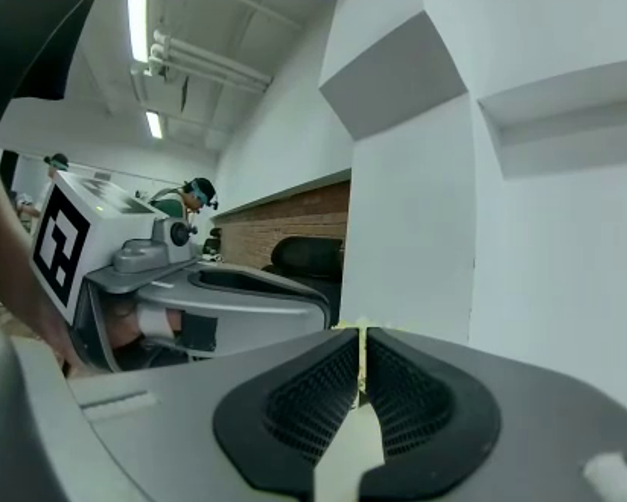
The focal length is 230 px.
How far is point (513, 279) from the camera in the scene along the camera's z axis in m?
0.413

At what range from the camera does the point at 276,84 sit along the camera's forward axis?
181.4cm

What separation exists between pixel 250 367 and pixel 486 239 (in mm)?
458

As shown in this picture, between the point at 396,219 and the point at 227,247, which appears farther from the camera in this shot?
the point at 227,247

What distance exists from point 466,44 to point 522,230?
1.552 feet

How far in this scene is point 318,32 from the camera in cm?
117.6

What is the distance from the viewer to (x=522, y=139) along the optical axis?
1.210 ft

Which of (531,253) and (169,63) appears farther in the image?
(169,63)

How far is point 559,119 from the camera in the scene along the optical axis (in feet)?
0.926

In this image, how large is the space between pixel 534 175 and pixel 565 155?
0.282 ft

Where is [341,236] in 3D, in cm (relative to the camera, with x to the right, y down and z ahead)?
(12.2, -6.2, 100.5)

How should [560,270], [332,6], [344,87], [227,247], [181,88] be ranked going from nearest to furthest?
[560,270], [344,87], [332,6], [181,88], [227,247]

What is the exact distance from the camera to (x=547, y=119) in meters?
0.307

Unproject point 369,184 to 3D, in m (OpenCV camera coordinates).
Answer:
(0.152, -0.184, 0.608)

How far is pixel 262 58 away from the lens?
1971mm

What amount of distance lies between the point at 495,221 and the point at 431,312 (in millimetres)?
240

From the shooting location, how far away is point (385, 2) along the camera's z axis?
1.165 feet

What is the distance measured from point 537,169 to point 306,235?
1093 millimetres

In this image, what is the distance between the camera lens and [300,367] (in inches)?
3.17

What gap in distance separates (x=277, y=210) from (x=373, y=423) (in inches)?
58.59

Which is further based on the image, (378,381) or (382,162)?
(382,162)

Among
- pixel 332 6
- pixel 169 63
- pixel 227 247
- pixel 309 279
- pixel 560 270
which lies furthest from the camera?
pixel 227 247

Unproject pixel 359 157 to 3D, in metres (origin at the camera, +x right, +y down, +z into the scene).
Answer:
(0.136, -0.283, 0.649)
